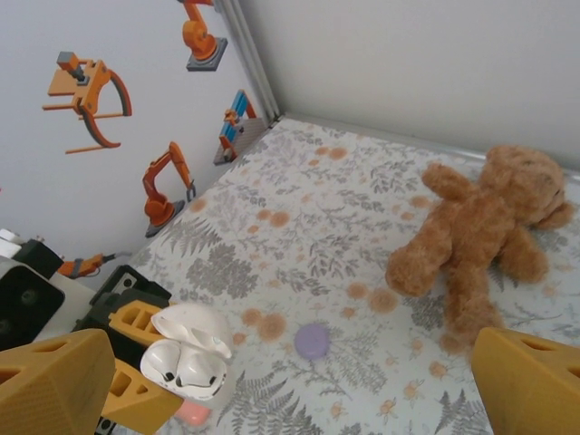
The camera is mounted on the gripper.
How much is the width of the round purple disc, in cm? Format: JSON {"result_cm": 5.0}
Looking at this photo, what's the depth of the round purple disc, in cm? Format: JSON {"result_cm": 49.9}
